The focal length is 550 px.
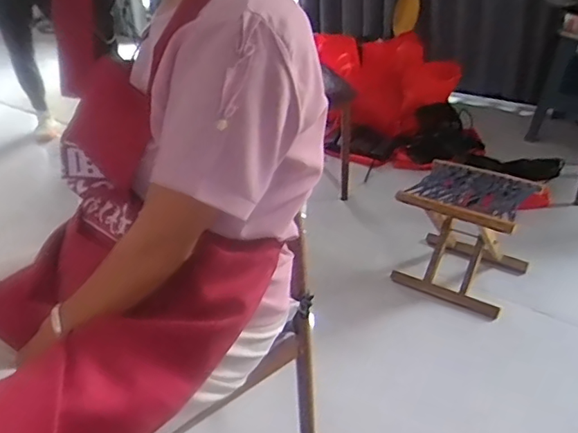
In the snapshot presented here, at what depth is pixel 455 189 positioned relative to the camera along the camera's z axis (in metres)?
1.542

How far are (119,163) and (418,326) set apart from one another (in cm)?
103.8

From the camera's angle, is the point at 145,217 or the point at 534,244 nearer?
the point at 145,217

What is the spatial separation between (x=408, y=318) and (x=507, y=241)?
46.5 cm

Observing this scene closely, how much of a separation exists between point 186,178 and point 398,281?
1.210 meters

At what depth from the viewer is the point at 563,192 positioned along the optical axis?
6.887 feet

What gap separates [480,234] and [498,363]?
0.399 meters

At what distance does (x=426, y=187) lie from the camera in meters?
1.565

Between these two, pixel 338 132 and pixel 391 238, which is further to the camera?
pixel 338 132

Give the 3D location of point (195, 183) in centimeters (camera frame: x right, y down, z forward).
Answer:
(-9.9, -3.5, 57.8)

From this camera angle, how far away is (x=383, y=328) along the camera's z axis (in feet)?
4.807

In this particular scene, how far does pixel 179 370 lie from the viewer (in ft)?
2.151

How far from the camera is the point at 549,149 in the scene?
7.353 ft

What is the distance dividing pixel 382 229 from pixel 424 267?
0.225 m

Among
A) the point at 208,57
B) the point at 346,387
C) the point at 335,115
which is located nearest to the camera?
the point at 208,57

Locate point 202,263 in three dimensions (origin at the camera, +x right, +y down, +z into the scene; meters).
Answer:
(-0.104, 0.056, 0.656)

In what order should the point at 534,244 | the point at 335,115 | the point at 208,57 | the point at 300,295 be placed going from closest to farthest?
the point at 208,57, the point at 300,295, the point at 534,244, the point at 335,115

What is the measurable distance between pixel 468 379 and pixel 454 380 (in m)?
0.036

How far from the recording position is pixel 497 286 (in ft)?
5.451

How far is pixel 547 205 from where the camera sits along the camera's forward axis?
204.3cm

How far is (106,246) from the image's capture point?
0.703m

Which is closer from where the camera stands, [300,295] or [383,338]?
[300,295]

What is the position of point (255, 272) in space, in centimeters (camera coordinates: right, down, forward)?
(-4.3, 7.2, 70.0)
